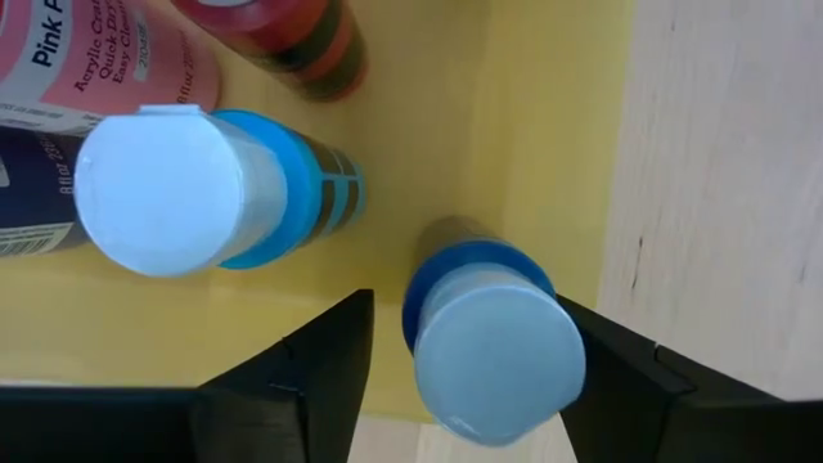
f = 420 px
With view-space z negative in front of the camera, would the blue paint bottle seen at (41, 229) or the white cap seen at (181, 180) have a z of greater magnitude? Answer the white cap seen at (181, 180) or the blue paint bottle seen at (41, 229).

the blue paint bottle

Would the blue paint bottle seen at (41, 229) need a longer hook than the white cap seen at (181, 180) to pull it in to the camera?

yes

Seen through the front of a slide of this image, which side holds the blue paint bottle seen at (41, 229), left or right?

left

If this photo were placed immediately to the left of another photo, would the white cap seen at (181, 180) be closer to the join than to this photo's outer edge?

no

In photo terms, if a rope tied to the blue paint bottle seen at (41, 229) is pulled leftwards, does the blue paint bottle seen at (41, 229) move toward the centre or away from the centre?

away from the centre

